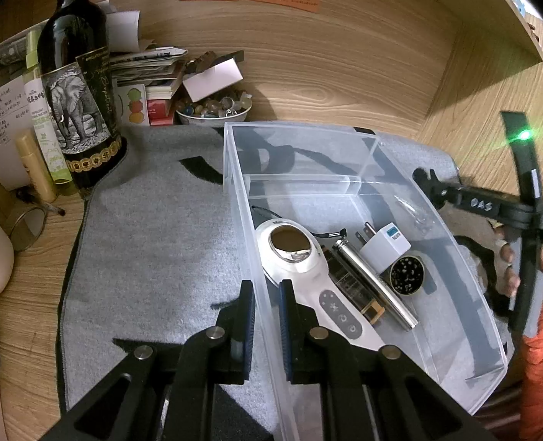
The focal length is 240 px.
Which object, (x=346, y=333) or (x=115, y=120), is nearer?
(x=346, y=333)

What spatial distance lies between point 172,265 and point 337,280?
0.13m

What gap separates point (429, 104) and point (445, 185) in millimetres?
349

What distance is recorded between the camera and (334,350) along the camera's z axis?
0.216 feet

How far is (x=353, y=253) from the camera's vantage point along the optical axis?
0.620ft

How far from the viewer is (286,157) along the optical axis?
0.723ft

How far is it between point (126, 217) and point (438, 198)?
32.1 cm

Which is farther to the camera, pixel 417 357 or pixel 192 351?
pixel 417 357

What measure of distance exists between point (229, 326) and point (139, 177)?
0.679ft

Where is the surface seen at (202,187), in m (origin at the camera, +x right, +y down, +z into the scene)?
(-0.070, -0.034, 0.233)

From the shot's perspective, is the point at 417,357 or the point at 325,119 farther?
the point at 325,119

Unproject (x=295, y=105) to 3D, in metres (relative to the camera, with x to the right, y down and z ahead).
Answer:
(0.042, -0.203, 0.380)

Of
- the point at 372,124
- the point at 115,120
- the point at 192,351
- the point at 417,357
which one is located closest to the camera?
the point at 192,351

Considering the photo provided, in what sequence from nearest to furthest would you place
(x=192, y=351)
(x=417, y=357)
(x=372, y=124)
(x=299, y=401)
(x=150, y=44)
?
(x=192, y=351) < (x=299, y=401) < (x=417, y=357) < (x=150, y=44) < (x=372, y=124)

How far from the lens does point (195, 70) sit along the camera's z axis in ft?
0.75

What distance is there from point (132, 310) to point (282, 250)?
12.1cm

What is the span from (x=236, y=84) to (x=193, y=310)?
335mm

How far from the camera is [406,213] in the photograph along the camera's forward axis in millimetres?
194

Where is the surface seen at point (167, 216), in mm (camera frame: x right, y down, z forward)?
(-96, -4, 203)

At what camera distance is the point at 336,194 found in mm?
262

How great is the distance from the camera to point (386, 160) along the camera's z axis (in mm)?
213

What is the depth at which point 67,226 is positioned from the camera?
0.18m

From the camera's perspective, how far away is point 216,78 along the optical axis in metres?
0.25
